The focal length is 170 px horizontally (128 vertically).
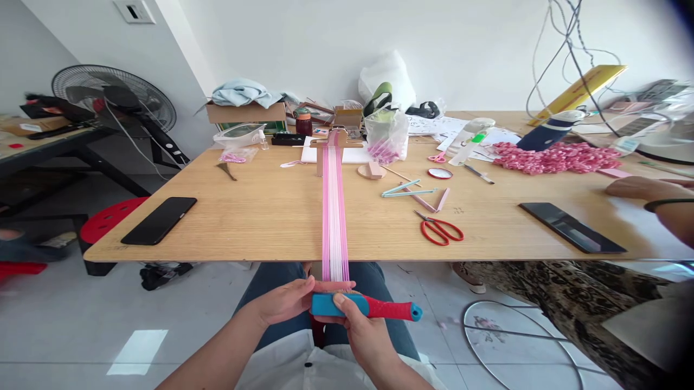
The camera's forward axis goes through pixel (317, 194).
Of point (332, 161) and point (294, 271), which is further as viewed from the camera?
point (294, 271)

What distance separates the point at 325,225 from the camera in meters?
0.351

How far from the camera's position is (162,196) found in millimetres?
486

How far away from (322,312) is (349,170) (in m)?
0.497

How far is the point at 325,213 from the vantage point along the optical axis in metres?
0.365

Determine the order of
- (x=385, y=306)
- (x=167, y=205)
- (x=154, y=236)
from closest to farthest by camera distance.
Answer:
1. (x=385, y=306)
2. (x=154, y=236)
3. (x=167, y=205)

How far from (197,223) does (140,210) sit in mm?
178

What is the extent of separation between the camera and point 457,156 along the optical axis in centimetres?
61.1

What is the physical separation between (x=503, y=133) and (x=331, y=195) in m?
1.037

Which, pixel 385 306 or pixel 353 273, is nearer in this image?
pixel 385 306

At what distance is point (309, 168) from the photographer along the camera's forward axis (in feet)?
1.982

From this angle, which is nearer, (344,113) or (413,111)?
(344,113)

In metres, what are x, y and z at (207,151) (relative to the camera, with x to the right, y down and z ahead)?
(-0.457, -0.237, 0.708)

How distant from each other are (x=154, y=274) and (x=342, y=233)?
4.256 ft

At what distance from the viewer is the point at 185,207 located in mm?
443

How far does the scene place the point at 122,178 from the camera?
1.090 meters

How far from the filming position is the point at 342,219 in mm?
354

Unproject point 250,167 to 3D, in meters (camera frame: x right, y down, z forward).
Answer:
(-0.236, -0.126, 0.604)

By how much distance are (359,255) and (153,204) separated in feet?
1.805

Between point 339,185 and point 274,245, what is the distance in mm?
226

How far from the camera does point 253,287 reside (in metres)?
0.472

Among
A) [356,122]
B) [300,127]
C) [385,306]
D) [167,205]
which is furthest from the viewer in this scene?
[356,122]

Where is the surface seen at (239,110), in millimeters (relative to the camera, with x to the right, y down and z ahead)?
(-317, -452, 693)
